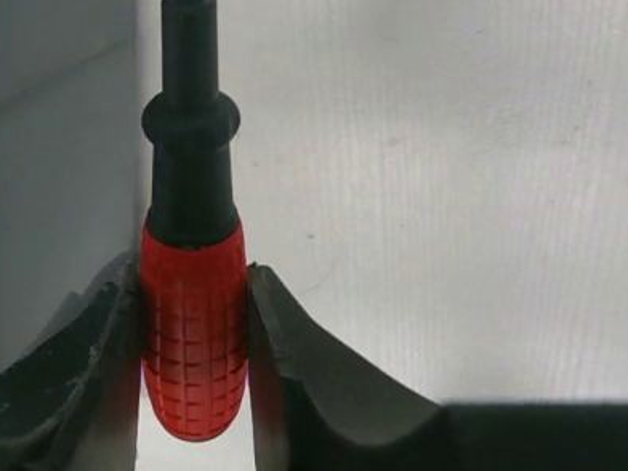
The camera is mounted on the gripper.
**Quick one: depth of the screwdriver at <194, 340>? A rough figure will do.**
roughly 134 mm

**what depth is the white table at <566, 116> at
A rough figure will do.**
roughly 286 mm

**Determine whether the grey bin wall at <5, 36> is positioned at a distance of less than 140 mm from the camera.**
no

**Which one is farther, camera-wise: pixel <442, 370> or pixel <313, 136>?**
pixel <442, 370>

